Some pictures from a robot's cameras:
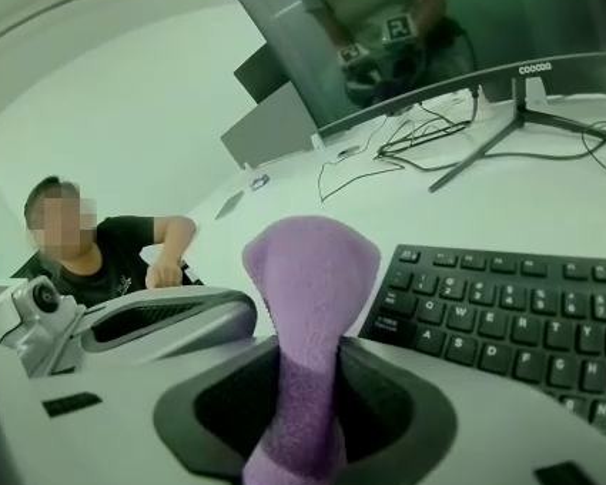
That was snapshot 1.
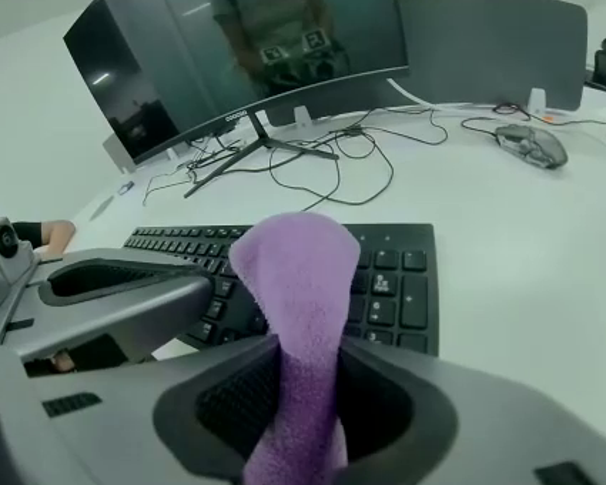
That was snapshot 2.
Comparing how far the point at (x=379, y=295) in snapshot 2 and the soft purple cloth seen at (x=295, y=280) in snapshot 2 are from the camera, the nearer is the soft purple cloth seen at (x=295, y=280) in snapshot 2.
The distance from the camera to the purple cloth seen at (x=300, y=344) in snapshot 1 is 9.4 cm.
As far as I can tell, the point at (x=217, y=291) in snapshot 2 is 17.6 cm from the camera.
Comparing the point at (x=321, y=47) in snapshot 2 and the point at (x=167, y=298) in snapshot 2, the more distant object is the point at (x=321, y=47) in snapshot 2.
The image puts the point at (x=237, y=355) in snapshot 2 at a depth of 8.3 cm.
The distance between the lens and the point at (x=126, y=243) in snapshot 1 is 63.8 cm.
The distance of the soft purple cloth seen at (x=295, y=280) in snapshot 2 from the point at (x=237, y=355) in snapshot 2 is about 4.6 cm.
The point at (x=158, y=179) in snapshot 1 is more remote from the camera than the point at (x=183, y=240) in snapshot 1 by 99.0 cm.
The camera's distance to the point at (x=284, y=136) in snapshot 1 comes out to 80.9 cm.
